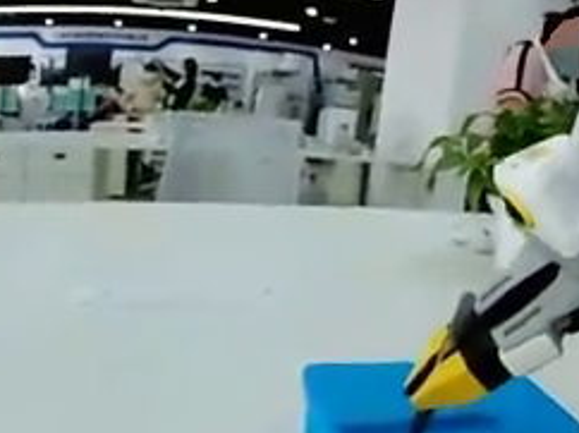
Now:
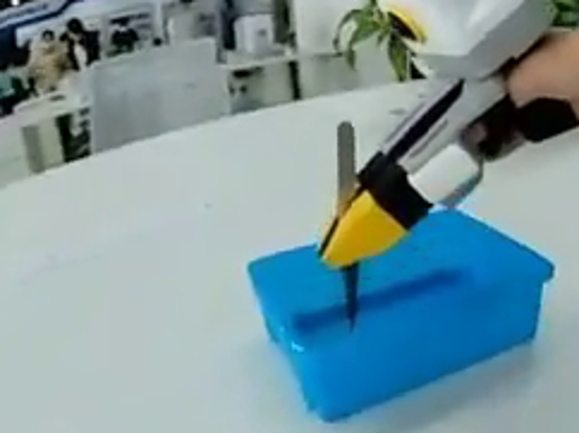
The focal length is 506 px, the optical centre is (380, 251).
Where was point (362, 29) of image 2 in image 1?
[447, 159]
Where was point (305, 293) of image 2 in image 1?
[353, 407]
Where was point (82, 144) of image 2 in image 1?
[145, 183]
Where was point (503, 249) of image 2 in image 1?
[543, 408]
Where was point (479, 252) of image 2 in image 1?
[520, 405]
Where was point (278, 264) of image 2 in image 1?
[334, 374]
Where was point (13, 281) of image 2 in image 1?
[60, 301]
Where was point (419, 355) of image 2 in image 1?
out of view
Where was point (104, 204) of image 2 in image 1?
[164, 256]
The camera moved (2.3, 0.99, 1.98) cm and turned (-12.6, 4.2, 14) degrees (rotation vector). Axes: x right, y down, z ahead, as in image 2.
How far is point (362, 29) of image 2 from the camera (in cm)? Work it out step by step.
Match in image 1: (447, 159)
Lens distortion: too large to triangulate
Depth: about 77.5 cm
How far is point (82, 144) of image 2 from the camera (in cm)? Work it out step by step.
Match in image 1: (145, 183)
Lens distortion: too large to triangulate
Depth: about 327.2 cm
